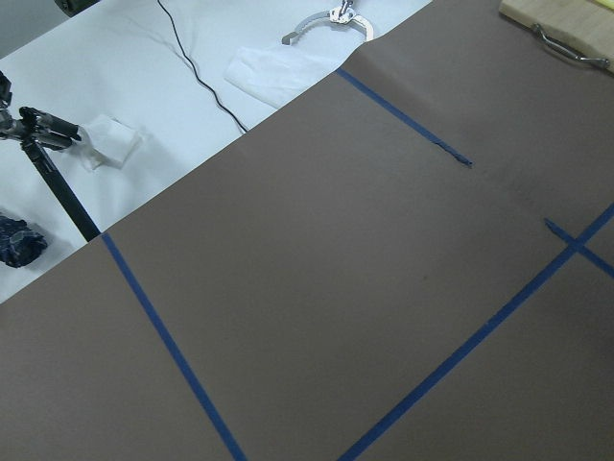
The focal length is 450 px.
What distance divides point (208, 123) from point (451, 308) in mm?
534

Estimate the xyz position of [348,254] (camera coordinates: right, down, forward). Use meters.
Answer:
(0.048, 0.024, 0.514)

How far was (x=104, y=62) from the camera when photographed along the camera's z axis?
2.997ft

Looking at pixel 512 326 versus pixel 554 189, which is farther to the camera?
pixel 554 189

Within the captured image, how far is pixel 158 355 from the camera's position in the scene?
0.49 meters

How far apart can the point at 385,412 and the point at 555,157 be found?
36.0cm

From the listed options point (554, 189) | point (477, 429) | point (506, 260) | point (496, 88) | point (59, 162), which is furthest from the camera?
point (59, 162)

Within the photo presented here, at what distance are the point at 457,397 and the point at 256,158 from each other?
1.233 ft

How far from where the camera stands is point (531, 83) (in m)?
0.59

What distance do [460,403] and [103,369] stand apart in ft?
1.24

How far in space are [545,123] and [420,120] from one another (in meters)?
0.15

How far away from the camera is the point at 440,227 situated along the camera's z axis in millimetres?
512

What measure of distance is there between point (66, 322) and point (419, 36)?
2.031ft

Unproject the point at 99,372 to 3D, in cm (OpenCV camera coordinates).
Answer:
(-22.9, 15.3, 49.1)

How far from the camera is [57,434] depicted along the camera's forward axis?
46.6 centimetres

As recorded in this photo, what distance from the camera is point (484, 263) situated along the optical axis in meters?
0.48

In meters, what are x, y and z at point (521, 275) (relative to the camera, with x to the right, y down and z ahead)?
(0.226, 0.044, 0.472)

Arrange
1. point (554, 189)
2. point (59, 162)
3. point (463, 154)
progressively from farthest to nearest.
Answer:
1. point (59, 162)
2. point (463, 154)
3. point (554, 189)

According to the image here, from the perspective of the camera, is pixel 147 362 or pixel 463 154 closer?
pixel 147 362

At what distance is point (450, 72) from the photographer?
2.040 feet

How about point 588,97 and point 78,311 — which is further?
point 588,97

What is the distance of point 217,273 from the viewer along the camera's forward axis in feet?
1.73

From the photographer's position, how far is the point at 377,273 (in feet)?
1.63
